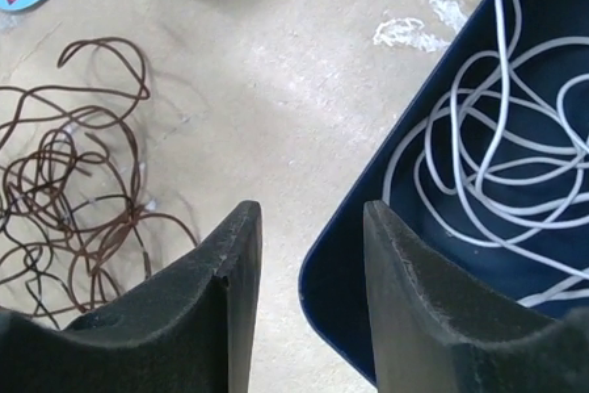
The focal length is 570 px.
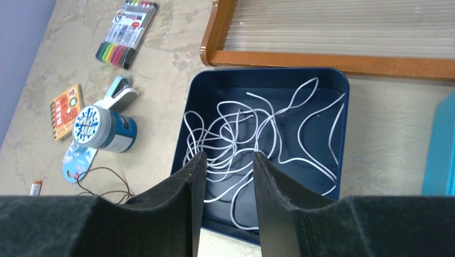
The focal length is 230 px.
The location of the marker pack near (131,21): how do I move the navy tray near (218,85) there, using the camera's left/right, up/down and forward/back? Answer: left 178 mm, up 152 mm and forward 126 mm
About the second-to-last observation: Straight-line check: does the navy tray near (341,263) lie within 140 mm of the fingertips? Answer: yes
